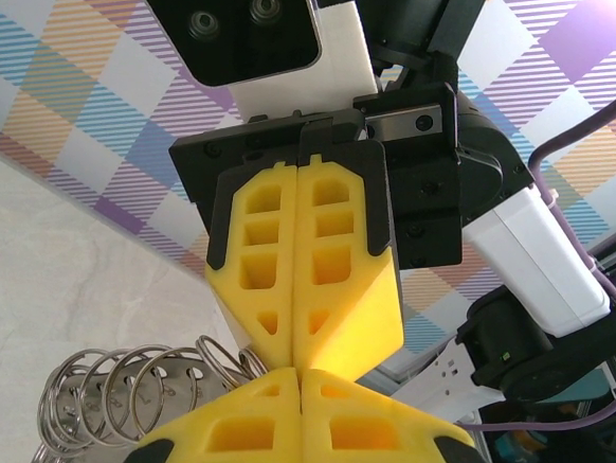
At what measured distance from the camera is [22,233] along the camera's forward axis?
54.8cm

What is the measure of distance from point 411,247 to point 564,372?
0.298 metres

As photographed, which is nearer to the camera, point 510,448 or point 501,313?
point 501,313

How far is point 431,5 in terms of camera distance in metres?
0.187

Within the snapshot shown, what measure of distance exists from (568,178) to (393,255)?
27.44 inches

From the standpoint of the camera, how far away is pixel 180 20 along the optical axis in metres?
0.113

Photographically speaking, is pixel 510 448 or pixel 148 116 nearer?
pixel 148 116

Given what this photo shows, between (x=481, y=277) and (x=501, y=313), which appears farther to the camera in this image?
(x=481, y=277)

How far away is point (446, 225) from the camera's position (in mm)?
157

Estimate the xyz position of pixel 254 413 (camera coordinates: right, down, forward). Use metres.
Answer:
(-0.009, 0.031, 0.071)

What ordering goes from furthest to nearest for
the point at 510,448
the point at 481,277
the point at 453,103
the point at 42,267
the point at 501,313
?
the point at 510,448
the point at 481,277
the point at 42,267
the point at 501,313
the point at 453,103

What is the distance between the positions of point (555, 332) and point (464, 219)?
0.594 ft

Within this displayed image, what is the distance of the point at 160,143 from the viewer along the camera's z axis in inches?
25.96

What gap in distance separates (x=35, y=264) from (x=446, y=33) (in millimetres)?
556

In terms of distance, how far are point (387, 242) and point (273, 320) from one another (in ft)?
0.110

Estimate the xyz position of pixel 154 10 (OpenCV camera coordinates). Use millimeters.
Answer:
(-41, -59, 110)

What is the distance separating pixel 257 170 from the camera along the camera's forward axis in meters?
0.128

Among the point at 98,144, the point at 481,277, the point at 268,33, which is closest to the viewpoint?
the point at 268,33

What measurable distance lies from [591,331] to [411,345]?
574 millimetres

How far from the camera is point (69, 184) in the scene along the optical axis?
27.64 inches

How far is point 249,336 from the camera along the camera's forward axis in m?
0.098

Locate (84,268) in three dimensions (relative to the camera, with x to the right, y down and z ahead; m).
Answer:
(-0.317, 0.053, 0.579)

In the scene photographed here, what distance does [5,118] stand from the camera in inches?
25.24
